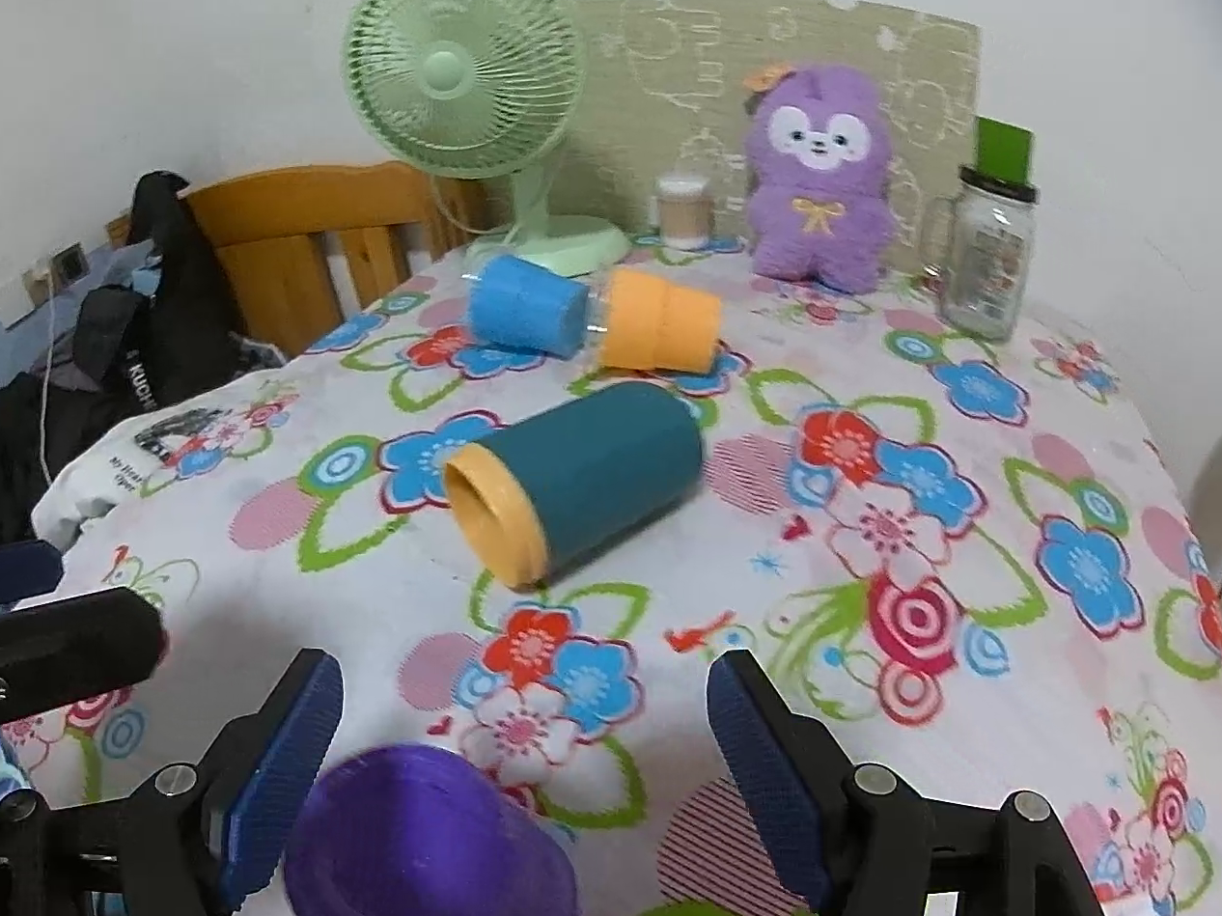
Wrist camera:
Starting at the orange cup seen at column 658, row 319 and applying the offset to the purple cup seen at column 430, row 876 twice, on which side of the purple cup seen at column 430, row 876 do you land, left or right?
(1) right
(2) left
2
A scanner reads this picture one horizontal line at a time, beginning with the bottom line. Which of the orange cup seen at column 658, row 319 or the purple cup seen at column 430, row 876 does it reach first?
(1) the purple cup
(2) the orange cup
1
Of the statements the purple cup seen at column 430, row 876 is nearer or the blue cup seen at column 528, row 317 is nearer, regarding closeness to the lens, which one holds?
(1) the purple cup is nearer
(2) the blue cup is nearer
1
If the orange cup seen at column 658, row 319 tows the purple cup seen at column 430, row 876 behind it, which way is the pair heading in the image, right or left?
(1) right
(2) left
1
